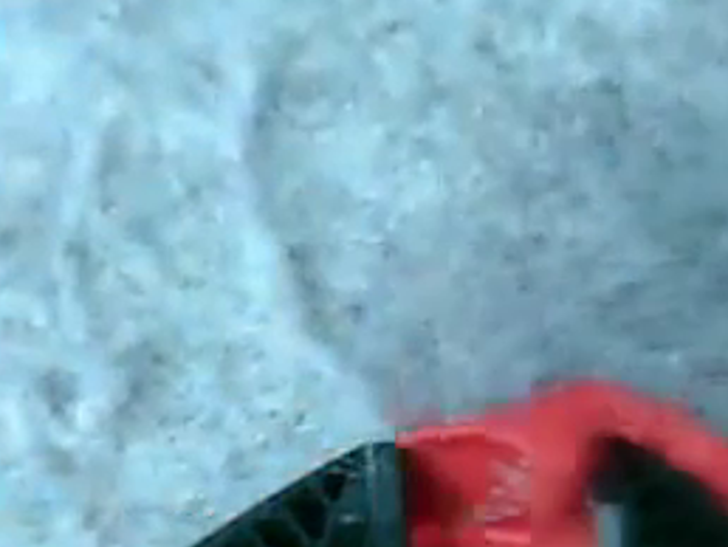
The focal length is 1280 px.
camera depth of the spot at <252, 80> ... 12 centimeters
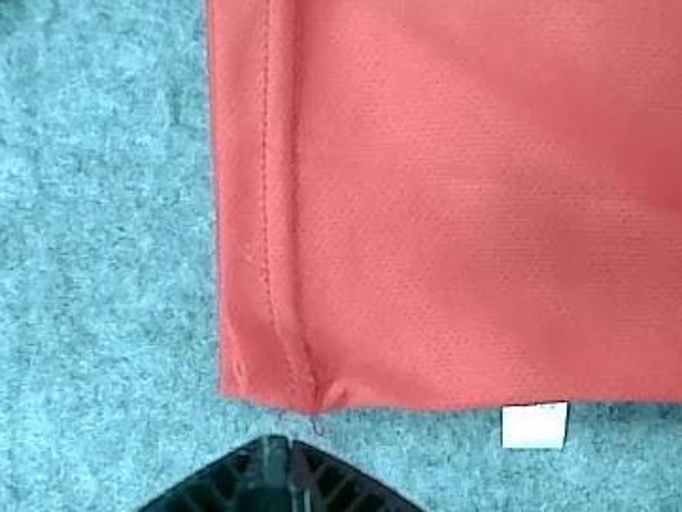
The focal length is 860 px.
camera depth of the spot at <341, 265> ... 20 centimeters
